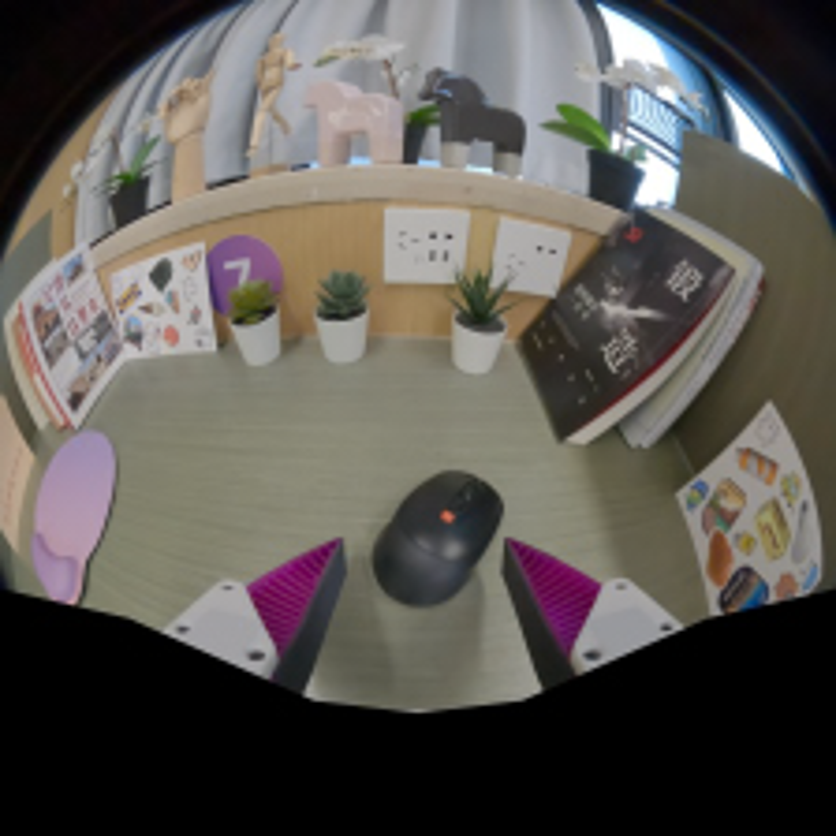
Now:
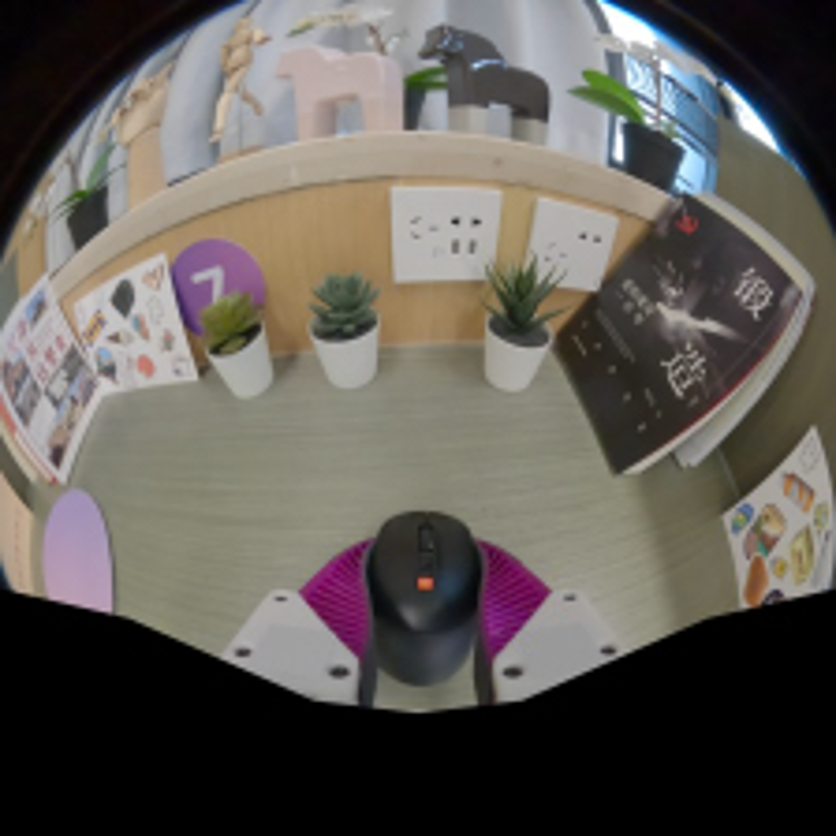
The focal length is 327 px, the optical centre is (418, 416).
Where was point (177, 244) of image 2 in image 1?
[215, 235]
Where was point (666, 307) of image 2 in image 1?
[607, 303]
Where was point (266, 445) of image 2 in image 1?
[269, 399]
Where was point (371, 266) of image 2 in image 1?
[366, 268]
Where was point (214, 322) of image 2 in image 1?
[239, 301]
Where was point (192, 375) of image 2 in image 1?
[211, 346]
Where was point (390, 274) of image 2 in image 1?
[380, 275]
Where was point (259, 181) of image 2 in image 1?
[286, 193]
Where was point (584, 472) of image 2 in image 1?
[529, 437]
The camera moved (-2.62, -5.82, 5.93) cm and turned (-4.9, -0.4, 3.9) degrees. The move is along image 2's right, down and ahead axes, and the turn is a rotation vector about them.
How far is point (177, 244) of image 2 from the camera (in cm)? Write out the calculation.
Match in image 1: (215, 235)
Lens distortion: too large to triangulate
Depth by eye ≈ 20.5 cm
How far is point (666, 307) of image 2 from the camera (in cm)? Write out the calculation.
Match in image 1: (607, 303)
Lens distortion: too large to triangulate
Depth by eye ≈ 20.6 cm
